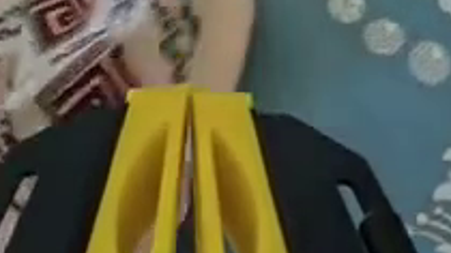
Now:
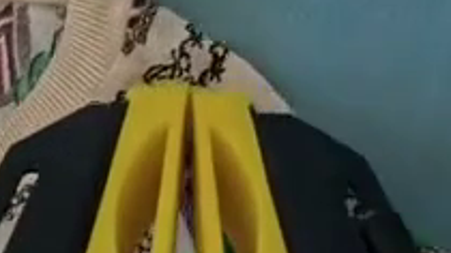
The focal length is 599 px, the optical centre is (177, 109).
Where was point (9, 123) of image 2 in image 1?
out of view
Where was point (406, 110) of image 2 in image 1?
out of view
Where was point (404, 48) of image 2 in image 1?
out of view
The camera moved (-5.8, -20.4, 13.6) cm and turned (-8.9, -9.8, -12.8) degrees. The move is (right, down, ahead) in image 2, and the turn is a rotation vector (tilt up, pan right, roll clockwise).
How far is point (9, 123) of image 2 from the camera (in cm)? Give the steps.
Same point in image 1: out of view, so can't triangulate
Depth: about 21.8 cm
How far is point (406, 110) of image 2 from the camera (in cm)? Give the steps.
Same point in image 1: out of view, so can't triangulate
Depth: about 17.8 cm
